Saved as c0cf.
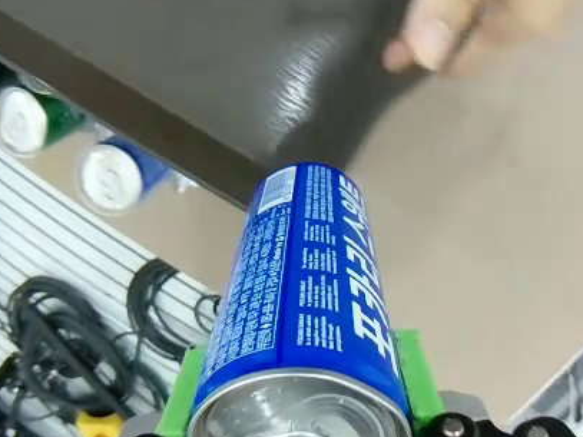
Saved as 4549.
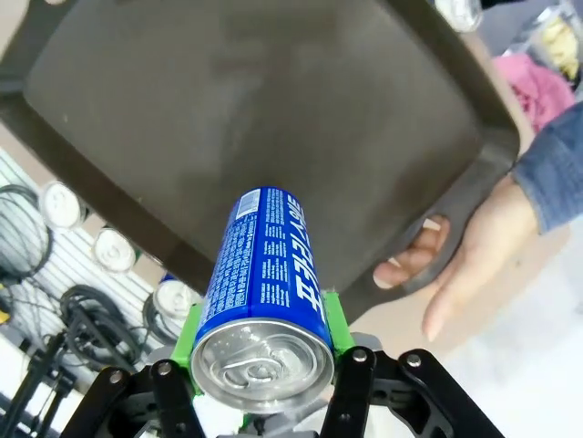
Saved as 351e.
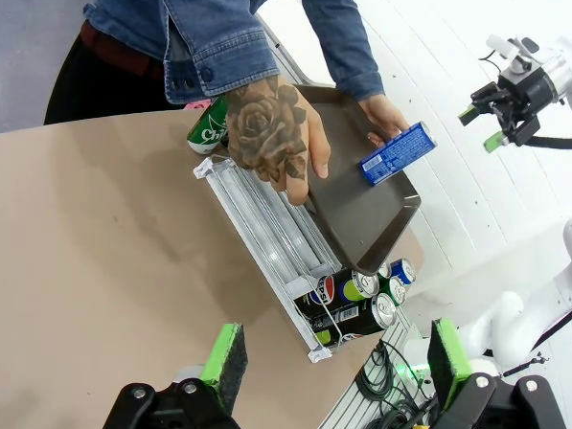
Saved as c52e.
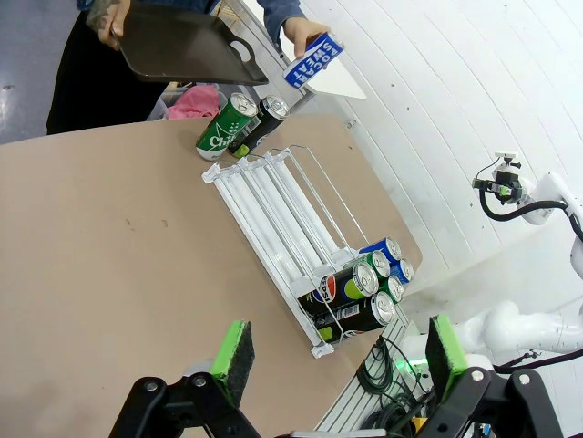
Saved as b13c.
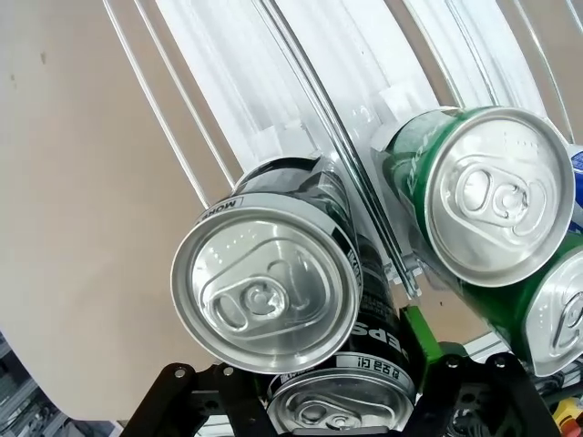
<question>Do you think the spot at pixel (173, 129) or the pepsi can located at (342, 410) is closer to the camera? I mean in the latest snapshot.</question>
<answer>The pepsi can located at (342, 410) is closer.</answer>
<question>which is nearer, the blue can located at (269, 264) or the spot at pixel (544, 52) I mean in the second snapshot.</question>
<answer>The blue can located at (269, 264).</answer>
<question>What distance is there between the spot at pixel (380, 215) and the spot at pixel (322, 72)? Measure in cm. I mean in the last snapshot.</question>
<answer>About 10.2 cm, straight-line.</answer>
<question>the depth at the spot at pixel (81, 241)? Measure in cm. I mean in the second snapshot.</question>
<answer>That's 60.3 cm.</answer>
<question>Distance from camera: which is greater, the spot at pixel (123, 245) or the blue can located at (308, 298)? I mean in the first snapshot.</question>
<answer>The spot at pixel (123, 245) lies farther out.</answer>
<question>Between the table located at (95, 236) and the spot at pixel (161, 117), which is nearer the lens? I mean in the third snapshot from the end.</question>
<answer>It's the table located at (95, 236).</answer>
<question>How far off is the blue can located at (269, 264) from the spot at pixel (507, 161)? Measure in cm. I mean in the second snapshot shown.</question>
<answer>Somewhere around 25.8 cm.</answer>
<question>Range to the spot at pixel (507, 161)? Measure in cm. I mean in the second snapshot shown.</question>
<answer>Roughly 25.8 cm from the viewpoint.</answer>
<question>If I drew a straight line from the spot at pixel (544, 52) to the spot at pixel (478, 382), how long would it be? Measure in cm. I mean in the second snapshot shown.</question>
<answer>Straight line: 152.1 cm.</answer>
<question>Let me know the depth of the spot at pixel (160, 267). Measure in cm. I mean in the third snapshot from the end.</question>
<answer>Around 43.7 cm.</answer>
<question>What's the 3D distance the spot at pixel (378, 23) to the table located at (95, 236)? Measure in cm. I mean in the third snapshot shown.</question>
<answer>They're about 176.7 cm apart.</answer>
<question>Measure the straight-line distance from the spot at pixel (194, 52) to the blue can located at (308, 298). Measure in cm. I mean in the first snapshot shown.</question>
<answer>I'd say 24.1 cm.</answer>
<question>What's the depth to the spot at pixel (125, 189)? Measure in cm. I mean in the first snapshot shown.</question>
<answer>35.4 cm.</answer>
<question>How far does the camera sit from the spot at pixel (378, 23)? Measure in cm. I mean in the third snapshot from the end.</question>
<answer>About 161.4 cm from the camera.</answer>
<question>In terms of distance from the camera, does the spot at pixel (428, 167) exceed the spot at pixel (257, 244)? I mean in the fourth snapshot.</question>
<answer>yep</answer>
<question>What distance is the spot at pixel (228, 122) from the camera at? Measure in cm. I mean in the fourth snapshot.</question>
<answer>Approximately 50.9 cm.</answer>
